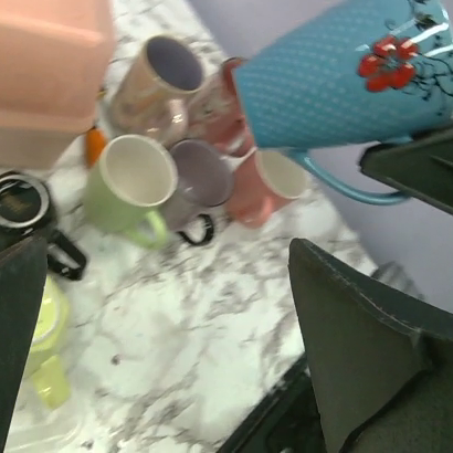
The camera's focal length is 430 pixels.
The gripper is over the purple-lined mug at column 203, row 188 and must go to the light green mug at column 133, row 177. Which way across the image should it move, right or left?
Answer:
left
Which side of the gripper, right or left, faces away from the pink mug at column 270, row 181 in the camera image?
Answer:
left
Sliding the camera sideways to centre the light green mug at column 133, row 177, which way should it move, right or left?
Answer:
left
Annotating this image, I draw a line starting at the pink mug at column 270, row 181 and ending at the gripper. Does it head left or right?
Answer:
left
